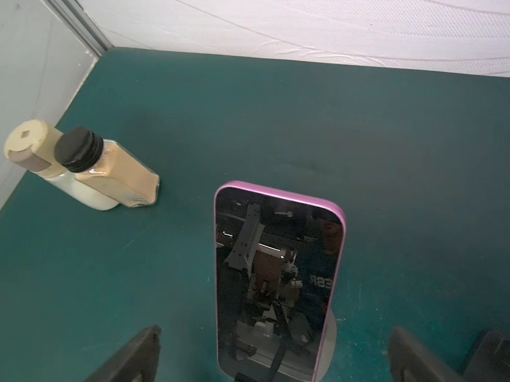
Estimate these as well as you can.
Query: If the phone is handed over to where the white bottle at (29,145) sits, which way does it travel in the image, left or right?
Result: left
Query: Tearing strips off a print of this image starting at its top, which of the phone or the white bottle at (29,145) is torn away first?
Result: the white bottle
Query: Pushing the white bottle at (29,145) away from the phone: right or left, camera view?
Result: left
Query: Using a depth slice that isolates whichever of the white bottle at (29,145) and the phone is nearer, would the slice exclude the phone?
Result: no
